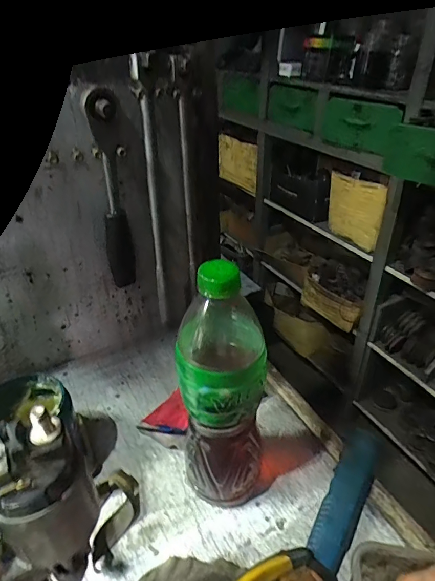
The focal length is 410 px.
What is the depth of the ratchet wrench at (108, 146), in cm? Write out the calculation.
Edges: (98, 86), (122, 287)
True span across the line of sight ~ 24.6 cm
Apparent span = sqrt((122 - 98)**2 + (287 - 86)**2) = 202 px
Depth = focal length * true span / apparent span = 410 * 24.6 / 202 = 49.9 cm
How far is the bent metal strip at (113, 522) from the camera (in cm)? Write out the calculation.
Edges: (117, 470), (109, 569)
True span across the line of sight ~ 10.0 cm
Apparent span = sqrt((117 - 109)**2 + (569 - 470)**2) = 99 px
Depth = focal length * true span / apparent span = 410 * 10.0 / 99 = 41.4 cm
